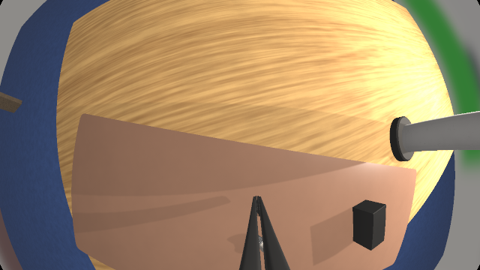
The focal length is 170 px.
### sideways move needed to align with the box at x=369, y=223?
My estimate is 0.164 m to the right.

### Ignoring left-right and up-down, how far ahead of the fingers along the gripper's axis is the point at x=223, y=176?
0.020 m or so.

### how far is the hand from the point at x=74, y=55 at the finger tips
That's about 0.415 m.

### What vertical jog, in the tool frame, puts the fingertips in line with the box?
Offset is 0.049 m down.

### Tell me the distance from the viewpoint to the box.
The box sits about 0.167 m away.

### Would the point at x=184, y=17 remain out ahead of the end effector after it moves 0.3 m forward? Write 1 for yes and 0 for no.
0

